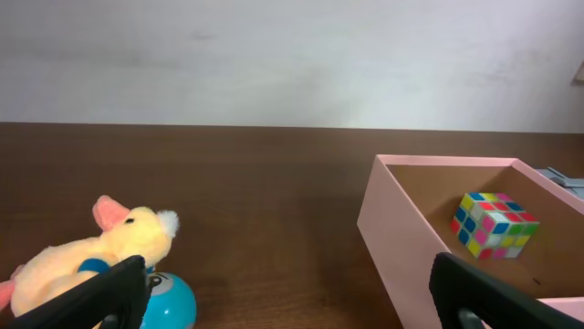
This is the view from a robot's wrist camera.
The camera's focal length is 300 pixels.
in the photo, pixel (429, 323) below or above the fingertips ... Below
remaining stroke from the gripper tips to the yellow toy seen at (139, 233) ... 11.8 cm
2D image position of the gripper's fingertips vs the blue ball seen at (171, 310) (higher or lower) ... Higher
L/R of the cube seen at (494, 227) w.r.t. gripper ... Right
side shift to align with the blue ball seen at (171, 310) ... Left: 8.6 cm
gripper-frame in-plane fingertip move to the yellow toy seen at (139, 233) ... Left: 12.3 cm and down: 8.1 cm
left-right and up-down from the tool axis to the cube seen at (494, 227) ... Right: 22.6 cm and down: 13.5 cm
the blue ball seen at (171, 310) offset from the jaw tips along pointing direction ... 7.1 cm
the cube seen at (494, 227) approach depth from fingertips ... 19.5 cm
